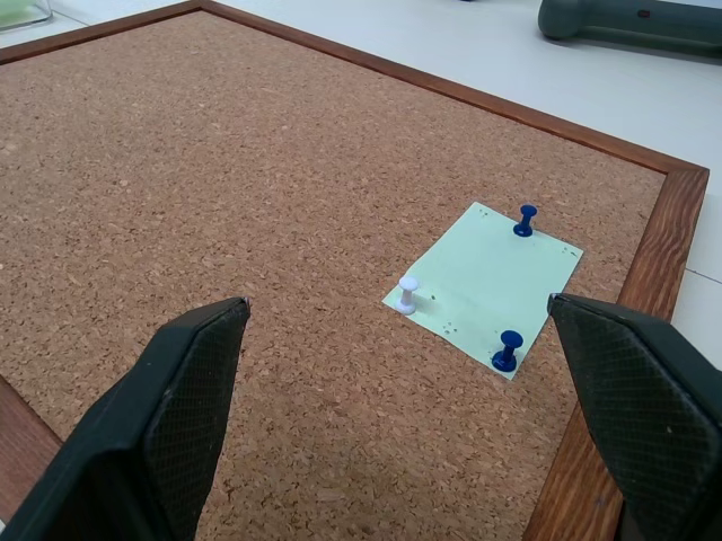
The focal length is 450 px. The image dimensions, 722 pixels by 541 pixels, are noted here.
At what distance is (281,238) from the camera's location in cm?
17.6

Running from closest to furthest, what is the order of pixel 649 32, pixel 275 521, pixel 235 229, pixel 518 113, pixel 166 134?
pixel 275 521 < pixel 235 229 < pixel 166 134 < pixel 518 113 < pixel 649 32

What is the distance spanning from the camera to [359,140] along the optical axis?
0.231m

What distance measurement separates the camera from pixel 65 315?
0.145 m

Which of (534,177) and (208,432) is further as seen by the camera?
(534,177)

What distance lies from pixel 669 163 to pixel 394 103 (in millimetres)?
153

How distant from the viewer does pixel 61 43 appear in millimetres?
290

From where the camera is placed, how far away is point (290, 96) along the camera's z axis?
0.856 feet

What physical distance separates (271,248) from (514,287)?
9.4cm

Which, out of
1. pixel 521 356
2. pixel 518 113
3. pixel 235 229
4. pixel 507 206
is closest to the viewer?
pixel 521 356

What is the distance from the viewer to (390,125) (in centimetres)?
24.4

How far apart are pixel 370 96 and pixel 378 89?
0.037 ft

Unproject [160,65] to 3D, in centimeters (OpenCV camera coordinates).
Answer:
(-12.5, -13.1, 28.0)

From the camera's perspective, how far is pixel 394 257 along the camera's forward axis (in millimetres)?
173

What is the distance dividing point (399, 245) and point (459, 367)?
0.190 ft

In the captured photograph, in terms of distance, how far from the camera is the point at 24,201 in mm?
182

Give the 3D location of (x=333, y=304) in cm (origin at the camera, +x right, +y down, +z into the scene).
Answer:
(-0.8, 1.2, 15.5)

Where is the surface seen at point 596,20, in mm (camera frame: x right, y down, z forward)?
(209, -218, 381)

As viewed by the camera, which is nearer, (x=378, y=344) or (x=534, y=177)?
(x=378, y=344)

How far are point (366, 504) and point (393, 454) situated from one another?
0.048ft

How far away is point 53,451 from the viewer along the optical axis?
4.46 inches

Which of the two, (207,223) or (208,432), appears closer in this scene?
(208,432)

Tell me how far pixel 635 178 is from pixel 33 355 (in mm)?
267
